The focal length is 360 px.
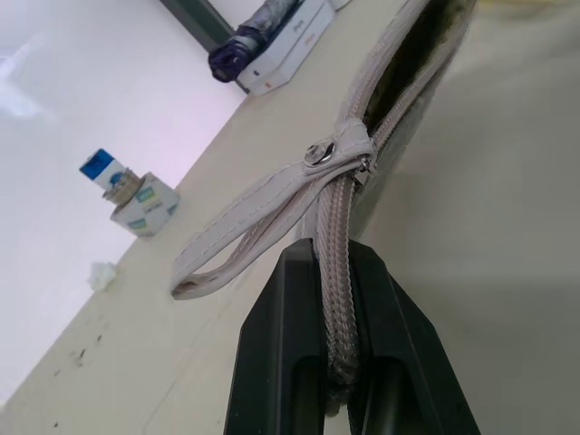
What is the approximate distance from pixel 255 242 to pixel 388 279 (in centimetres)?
3.9

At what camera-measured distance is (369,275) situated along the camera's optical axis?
0.072 meters

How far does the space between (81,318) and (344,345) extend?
614 millimetres

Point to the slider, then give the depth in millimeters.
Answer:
(339,153), 79 millimeters

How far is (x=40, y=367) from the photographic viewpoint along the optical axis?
0.544 metres

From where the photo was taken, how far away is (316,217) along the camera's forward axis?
3.25 inches

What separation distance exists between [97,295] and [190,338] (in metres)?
0.345

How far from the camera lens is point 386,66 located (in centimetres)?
9.7

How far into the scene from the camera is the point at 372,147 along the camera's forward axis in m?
0.077

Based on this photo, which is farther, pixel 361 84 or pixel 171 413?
pixel 171 413

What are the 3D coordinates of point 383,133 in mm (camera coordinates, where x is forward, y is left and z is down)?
(95, -25, -23)

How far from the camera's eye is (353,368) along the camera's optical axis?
0.063 metres

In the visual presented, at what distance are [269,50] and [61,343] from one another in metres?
0.555

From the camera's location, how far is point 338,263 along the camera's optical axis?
0.071 m

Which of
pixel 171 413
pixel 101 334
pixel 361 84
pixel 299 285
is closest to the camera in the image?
pixel 299 285

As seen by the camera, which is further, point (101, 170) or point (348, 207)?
point (101, 170)

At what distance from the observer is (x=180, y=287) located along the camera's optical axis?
0.098 m

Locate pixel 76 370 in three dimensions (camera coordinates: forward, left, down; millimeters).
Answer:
(445, 269, 192)
